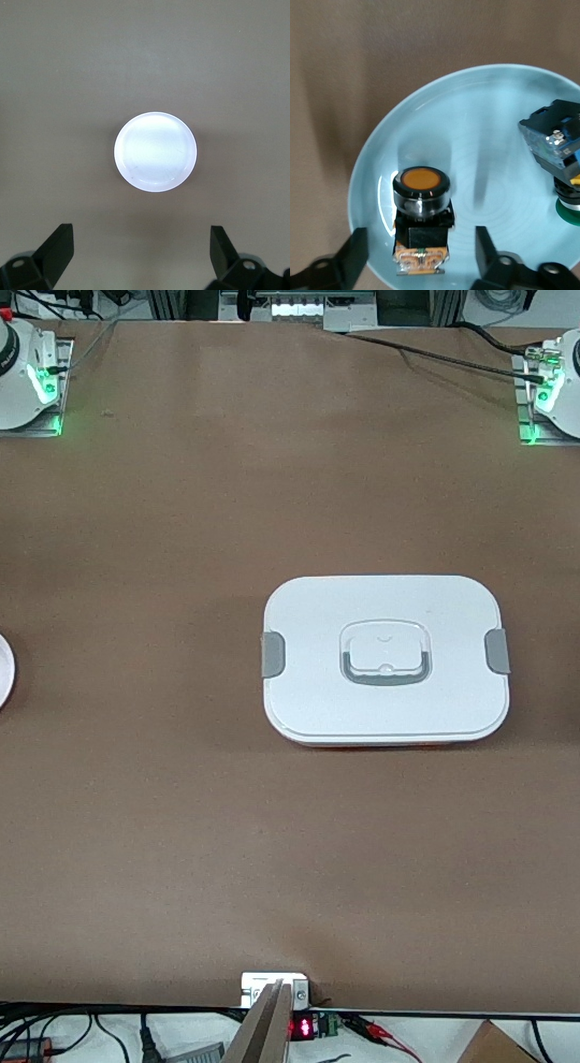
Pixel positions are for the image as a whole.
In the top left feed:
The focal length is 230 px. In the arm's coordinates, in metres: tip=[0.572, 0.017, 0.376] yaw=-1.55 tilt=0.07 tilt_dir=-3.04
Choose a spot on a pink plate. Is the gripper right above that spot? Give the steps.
Pink plate: at (156, 152)
Spot straight below the gripper: (151, 141)
Error right in the image ≈ 0.009 m
Error up in the image ≈ -0.025 m
Image right, in the arm's axes = (cos(yaw), sin(yaw)) = (cos(-1.55), sin(-1.55)) = (0.021, -1.000)
Image up, in the arm's axes = (-sin(yaw), cos(yaw)) = (1.000, 0.021)
Move = error right × image right + error up × image up = 0.009 × (0.021, -1.000) + (-0.025) × (1.000, 0.021) = (-0.025, -0.010) m
New position = tip + move = (0.572, 0.017) + (-0.025, -0.010) = (0.547, 0.007) m
Length of the move = √((-0.025)² + (-0.010)²) = 0.027 m
Lined up (within 0.02 m)? 0.027 ≥ 0.02, so no
